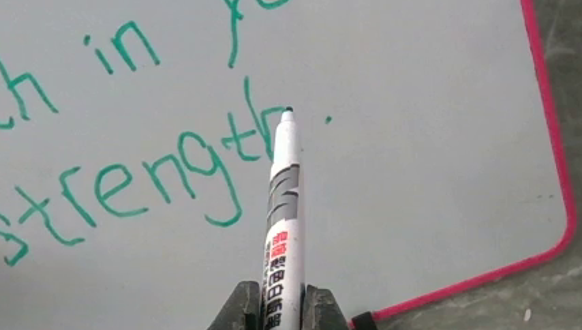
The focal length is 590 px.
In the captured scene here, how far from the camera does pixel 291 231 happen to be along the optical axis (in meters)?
0.15

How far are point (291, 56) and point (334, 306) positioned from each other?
216 millimetres

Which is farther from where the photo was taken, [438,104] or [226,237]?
[226,237]

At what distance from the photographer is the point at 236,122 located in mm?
333

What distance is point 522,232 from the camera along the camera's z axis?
354mm

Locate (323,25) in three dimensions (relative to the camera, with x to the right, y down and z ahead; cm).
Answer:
(1.7, -7.3, 31.9)

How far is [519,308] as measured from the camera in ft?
1.23

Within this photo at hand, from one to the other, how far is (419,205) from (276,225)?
212 mm

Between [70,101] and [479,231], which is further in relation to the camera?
[479,231]

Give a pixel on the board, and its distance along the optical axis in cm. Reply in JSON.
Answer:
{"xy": [435, 172], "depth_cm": 34.3}

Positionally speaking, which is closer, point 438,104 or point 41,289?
point 438,104

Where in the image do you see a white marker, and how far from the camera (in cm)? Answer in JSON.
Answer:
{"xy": [280, 255], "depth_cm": 14.2}

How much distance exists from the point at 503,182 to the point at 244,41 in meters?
0.17

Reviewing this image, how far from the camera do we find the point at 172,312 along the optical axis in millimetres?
366

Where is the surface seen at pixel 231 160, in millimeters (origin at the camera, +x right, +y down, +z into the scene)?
(-34, -2, 340)

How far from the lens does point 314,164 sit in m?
0.34

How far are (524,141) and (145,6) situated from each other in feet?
0.72

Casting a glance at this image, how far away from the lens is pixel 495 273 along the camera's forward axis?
362 mm

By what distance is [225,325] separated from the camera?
0.374 feet
